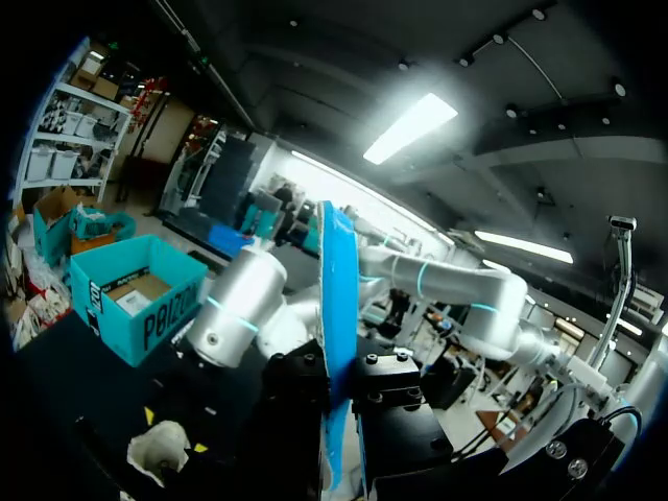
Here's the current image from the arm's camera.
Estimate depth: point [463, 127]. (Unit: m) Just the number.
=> 2.1
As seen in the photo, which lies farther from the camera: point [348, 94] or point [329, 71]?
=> point [348, 94]
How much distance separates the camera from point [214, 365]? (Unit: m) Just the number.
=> 0.3
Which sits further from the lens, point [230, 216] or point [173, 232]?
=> point [230, 216]
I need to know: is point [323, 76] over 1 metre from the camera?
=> yes
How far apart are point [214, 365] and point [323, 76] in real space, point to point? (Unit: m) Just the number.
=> 3.6
